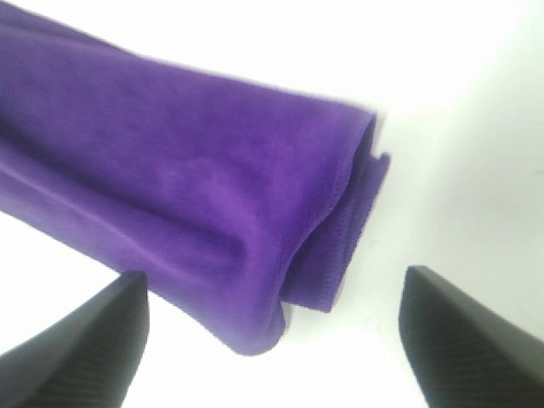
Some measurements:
Q1. Is the towel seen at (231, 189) less than 7.6 cm from where the fingers end?
A1. No

